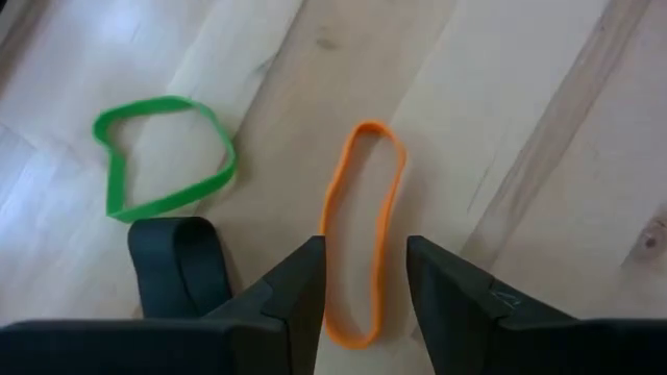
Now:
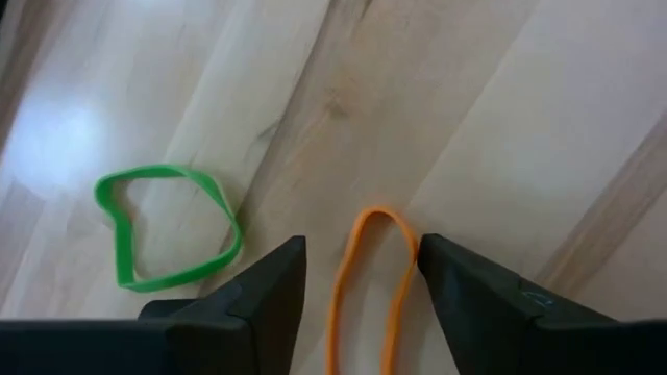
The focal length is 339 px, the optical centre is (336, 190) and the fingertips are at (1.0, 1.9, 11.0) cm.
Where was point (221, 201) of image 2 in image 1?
[218, 128]
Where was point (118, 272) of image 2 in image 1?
[108, 204]
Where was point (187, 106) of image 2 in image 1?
[192, 51]
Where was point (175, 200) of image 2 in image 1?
[173, 131]
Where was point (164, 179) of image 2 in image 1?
[163, 115]
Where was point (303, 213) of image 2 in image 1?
[296, 133]
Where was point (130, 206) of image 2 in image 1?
[126, 141]
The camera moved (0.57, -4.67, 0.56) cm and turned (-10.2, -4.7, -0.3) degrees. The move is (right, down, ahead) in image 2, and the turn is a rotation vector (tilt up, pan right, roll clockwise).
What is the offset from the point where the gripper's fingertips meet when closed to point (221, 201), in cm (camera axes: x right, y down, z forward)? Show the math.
Match in image 1: (218, 128)
Lens distortion: small
Without the rotation = (218, 128) rotated by (10.2, 4.7, 0.3) degrees = (244, 65)
Shift in y = 65 - 201 = -136 px
Pixels from centre = 65 - 190 = -125 px
Depth = (focal length · move down - pixels from centre · move ahead) / shift = (339 · (-4.67) - (-125) · 0.56) / (-136) = (-1583.13 - (-70)) / (-136) = -1513.13 / (-136) = 11.1 cm
Right of the camera = (x - centre x) · depth / focal length = (221 - 336) · 11.1 / 339 = -3.8 cm
Down from the camera = (y - centre y) · depth / focal length = (201 - 190) · 11.1 / 339 = 0.4 cm
From the fingertips = (right, down, depth) - fingertips = (-3.8, 0.4, 11.1) - (1.0, 1.9, 11.0) = (-4.8, -1.5, 0.1) cm
Between the fingers? maybe
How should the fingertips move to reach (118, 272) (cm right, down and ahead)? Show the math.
Match in image 1: (108, 204)
Lens distortion: small
Without the rotation = (108, 204) rotated by (10.2, 4.7, 0.3) degrees = (145, 143)
Shift in y = 143 - 272 = -129 px
Pixels from centre = 143 - 190 = -47 px
Depth = (focal length · move down - pixels from centre · move ahead) / shift = (339 · (-4.67) - (-47) · 0.56) / (-129) = (-1583.13 - (-26.32)) / (-129) = -1556.81 / (-129) = 12.1 cm
Right of the camera = (x - centre x) · depth / focal length = (118 - 336) · 12.1 / 339 = -7.8 cm
Down from the camera = (y - centre y) · depth / focal length = (272 - 190) · 12.1 / 339 = 2.9 cm
From the fingertips = (right, down, depth) - fingertips = (-7.8, 2.9, 12.1) - (1.0, 1.9, 11.0) = (-8.8, 1.0, 1.1) cm
Between the fingers? no
